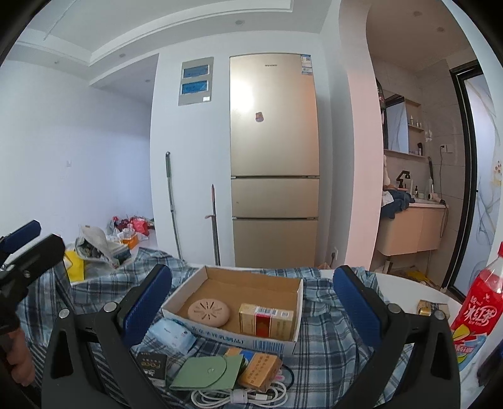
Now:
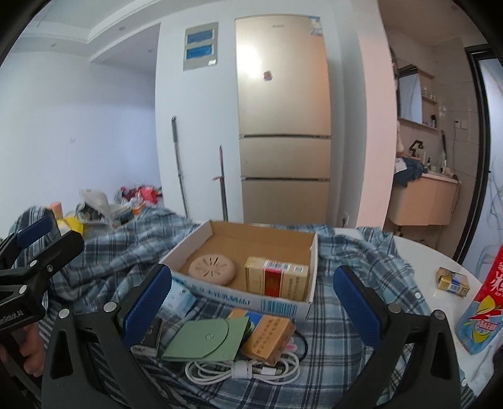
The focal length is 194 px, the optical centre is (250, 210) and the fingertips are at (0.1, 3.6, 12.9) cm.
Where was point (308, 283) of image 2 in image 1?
[294, 325]
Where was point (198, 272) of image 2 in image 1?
[196, 315]
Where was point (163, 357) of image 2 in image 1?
[171, 387]
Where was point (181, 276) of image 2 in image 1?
[181, 318]
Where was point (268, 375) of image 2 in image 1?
[261, 400]
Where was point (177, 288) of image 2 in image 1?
[179, 329]
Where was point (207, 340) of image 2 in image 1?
[208, 373]
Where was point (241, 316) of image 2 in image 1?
[236, 354]
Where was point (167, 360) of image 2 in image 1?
[174, 389]
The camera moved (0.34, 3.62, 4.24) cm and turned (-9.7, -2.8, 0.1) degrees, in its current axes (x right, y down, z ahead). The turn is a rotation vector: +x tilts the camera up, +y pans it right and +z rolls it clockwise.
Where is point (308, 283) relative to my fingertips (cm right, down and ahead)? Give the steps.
Same point in image 1: (294, 325)
Lens distortion: too large to triangulate
Depth ≈ 27.5 cm
Right of the camera ≈ 9.0 cm
Down from the camera ≈ 11.3 cm
Offset = (right, down, depth) - fingertips = (9.0, 11.3, 27.5) - (0.1, 3.6, 12.9) = (8.9, 7.7, 14.6) cm
Is that point where the fingertips would close? no
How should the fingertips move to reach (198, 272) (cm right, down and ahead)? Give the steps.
Same point in image 1: (196, 315)
Lens distortion: too large to triangulate
Depth ≈ 30.2 cm
Right of the camera ≈ -8.7 cm
Down from the camera ≈ 10.3 cm
Offset = (right, down, depth) - fingertips = (-8.7, 10.3, 30.2) - (0.1, 3.6, 12.9) = (-8.8, 6.7, 17.3) cm
Is that point where the fingertips would close? no
